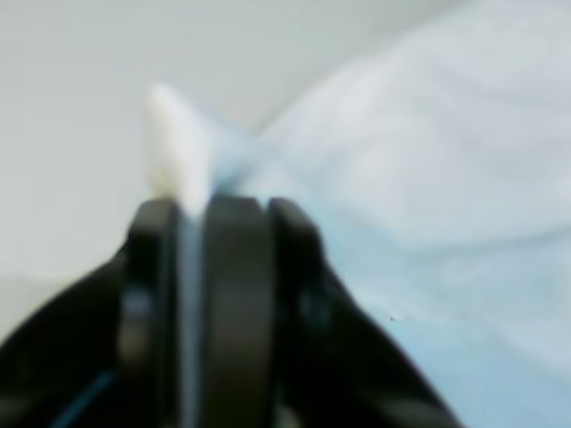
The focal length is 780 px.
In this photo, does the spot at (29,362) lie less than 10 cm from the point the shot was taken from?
Yep.
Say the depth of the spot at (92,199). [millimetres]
About 212 mm from the camera.
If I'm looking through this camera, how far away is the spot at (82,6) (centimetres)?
Looks like 23.3 cm.
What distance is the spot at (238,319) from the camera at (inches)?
Close to 3.6 in.
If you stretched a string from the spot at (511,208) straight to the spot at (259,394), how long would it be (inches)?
Around 6.5 in.
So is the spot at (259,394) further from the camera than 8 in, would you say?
Nope.
